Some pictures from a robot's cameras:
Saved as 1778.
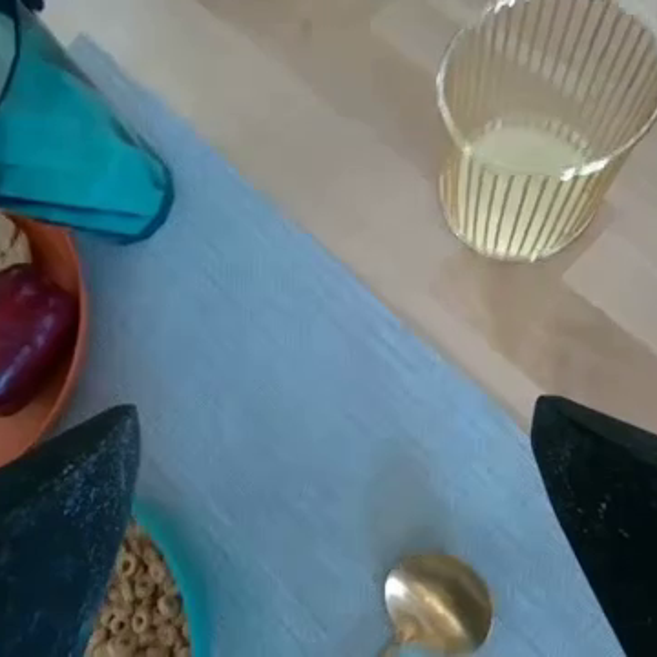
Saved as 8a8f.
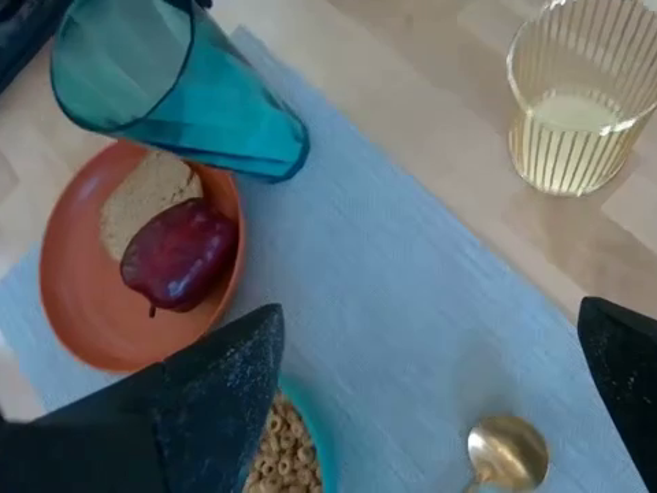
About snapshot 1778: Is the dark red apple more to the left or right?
left

